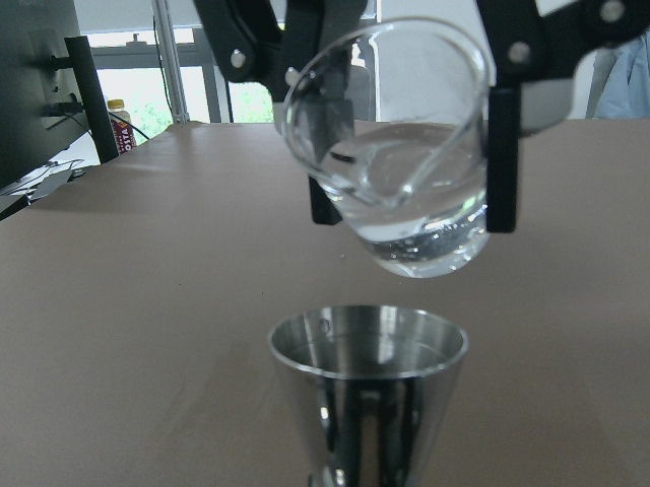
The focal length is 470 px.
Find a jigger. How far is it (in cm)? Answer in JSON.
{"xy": [382, 365], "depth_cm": 13.2}
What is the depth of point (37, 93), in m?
0.844
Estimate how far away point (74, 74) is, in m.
0.996
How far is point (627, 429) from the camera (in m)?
0.314
